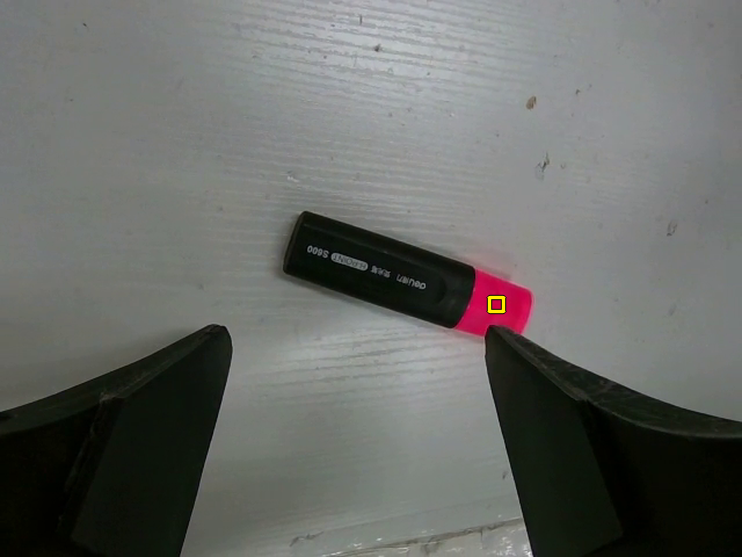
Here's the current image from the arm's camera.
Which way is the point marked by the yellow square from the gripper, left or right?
Right, no doubt.

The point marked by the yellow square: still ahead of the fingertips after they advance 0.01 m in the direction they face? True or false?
true

